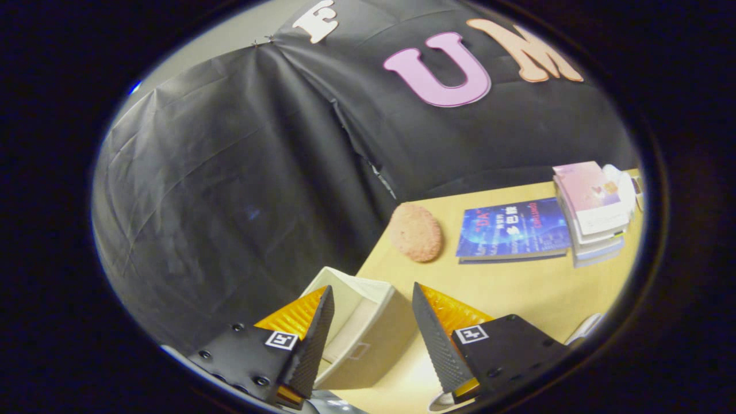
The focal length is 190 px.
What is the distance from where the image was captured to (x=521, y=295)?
231mm

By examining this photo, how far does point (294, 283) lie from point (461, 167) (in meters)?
0.795

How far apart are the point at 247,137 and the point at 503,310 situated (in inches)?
35.95

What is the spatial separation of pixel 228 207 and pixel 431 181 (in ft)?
2.501

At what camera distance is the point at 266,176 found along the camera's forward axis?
568 millimetres

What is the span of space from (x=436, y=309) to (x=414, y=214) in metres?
0.382

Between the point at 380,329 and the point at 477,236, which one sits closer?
the point at 380,329

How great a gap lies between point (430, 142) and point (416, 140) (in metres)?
0.057

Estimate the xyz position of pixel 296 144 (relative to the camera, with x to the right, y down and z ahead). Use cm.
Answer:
(-29.9, -31.3, 64.3)

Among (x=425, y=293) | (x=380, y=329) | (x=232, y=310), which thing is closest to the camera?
(x=425, y=293)

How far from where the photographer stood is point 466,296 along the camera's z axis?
310 mm

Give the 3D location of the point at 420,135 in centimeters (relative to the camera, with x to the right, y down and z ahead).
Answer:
(17.4, -33.7, 62.9)

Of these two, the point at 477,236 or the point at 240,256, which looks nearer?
the point at 477,236

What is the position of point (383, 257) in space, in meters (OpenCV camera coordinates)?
(0.030, 0.151, 0.558)

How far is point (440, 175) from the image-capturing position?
69.6cm

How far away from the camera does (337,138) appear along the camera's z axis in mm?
709

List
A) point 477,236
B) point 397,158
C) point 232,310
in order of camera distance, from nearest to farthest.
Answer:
point 477,236
point 232,310
point 397,158

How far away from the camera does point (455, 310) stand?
0.093m

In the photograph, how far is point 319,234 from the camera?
68.9cm

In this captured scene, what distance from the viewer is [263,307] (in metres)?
0.513

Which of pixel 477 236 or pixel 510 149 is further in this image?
pixel 510 149

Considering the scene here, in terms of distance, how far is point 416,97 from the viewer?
1.724 feet

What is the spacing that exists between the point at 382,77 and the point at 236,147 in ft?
1.983
